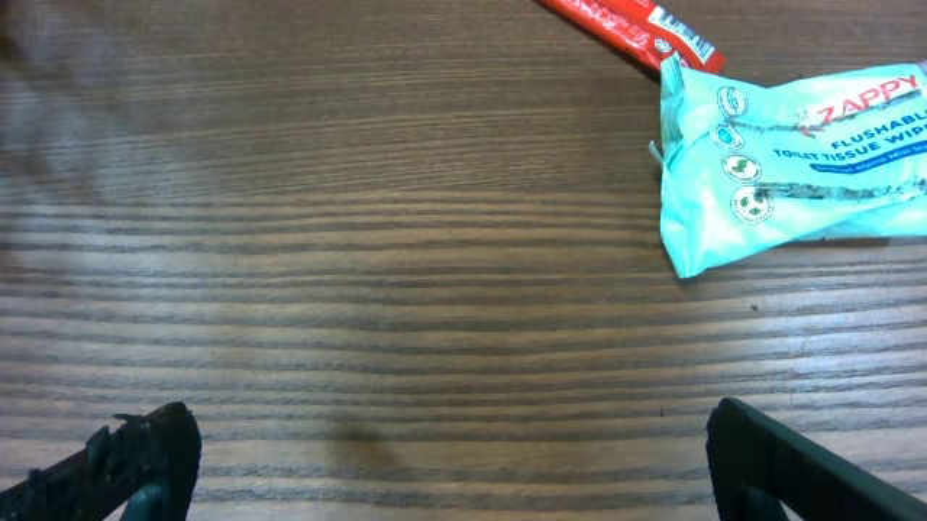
| gripper aim correction toward the teal wipes packet at <793, 159> | right 12.3 cm, then up 3.0 cm |
| fingertip advance needed to reach the teal wipes packet at <793, 159> | 10.2 cm |
